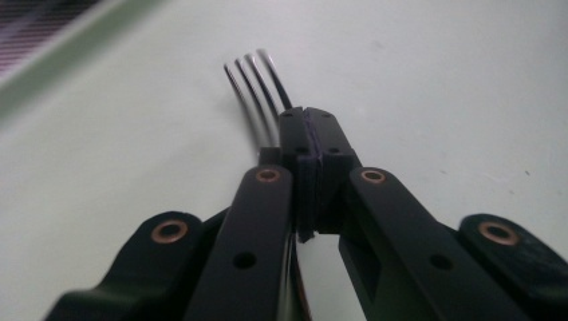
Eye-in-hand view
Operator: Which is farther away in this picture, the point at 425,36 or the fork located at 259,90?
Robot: the point at 425,36
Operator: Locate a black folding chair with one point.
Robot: black folding chair not found
